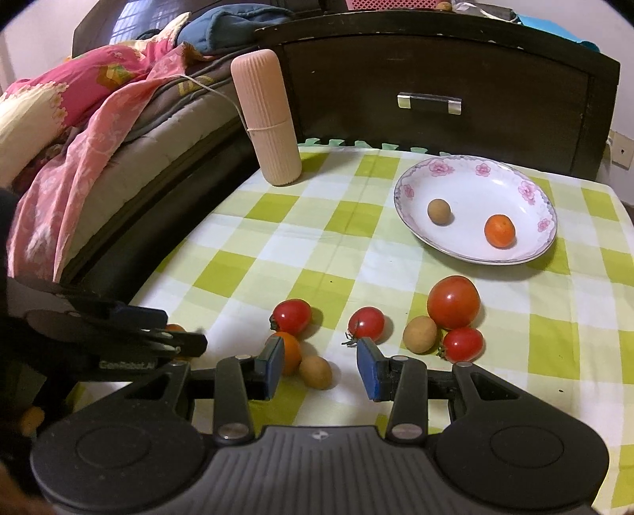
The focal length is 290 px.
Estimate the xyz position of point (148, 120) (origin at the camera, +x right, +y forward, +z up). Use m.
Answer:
(-0.225, 0.302, 0.204)

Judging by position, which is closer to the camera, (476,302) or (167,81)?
(476,302)

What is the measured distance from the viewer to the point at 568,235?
254 millimetres

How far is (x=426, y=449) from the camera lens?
5.2cm

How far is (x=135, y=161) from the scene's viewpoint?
29.0 centimetres

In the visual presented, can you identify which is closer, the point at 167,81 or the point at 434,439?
the point at 434,439

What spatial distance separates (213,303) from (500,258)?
0.957 feet

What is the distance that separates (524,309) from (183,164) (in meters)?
0.447

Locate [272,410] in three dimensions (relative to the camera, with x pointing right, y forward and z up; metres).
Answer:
(-0.037, 0.211, -0.105)

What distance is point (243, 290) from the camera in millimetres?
294

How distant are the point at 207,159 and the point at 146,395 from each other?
0.415 meters

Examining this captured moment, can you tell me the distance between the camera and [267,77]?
0.928 feet

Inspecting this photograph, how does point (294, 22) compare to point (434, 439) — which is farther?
point (294, 22)

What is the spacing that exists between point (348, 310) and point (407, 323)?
2.13 inches

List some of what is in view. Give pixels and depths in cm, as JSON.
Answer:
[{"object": "pink ribbed cylinder", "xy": [266, 119], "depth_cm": 32.2}, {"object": "floral plate", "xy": [472, 174], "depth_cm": 32.6}, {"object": "pink flowered blanket", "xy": [99, 142], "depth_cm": 24.2}, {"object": "metal handle", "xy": [430, 102], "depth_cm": 33.4}, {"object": "bed", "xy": [131, 159], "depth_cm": 28.5}]

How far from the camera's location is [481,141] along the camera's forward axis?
13.87 inches

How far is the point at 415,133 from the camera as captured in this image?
39.8 cm

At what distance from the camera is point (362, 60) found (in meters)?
0.342
